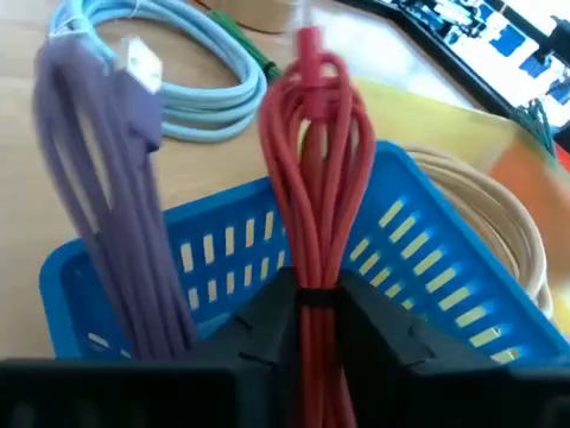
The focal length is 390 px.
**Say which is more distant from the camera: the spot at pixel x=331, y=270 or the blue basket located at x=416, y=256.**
the blue basket located at x=416, y=256

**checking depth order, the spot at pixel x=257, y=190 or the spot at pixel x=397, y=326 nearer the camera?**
the spot at pixel x=397, y=326

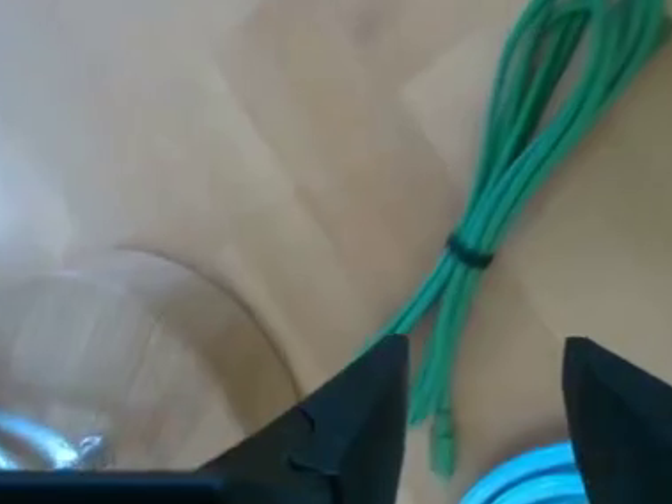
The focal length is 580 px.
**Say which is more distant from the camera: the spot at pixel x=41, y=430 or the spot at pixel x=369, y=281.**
the spot at pixel x=41, y=430

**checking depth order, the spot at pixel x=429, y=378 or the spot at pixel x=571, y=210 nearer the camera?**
the spot at pixel x=571, y=210

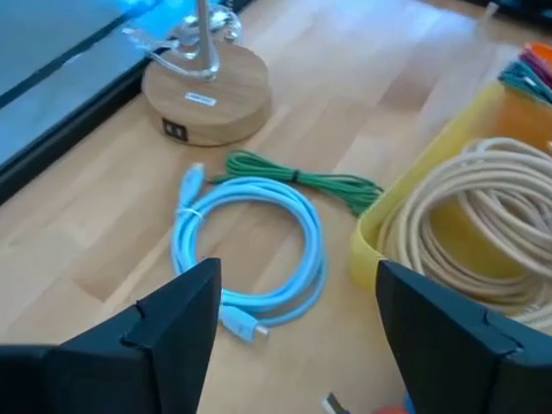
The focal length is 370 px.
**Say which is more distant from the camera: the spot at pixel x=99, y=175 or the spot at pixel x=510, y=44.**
the spot at pixel x=510, y=44

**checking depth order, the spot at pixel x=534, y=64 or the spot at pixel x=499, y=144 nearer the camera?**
the spot at pixel x=499, y=144

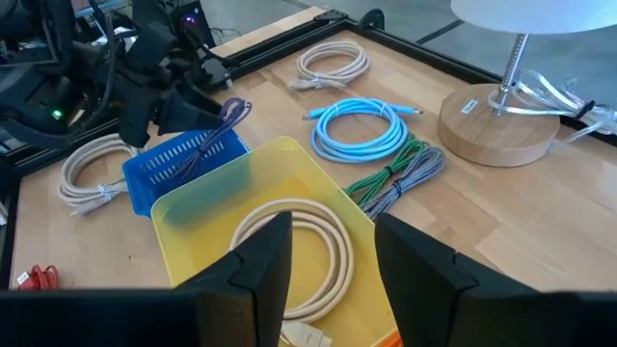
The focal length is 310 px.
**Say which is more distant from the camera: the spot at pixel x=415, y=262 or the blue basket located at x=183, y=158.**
the blue basket located at x=183, y=158

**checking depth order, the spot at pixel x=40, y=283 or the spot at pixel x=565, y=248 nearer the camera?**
the spot at pixel x=565, y=248

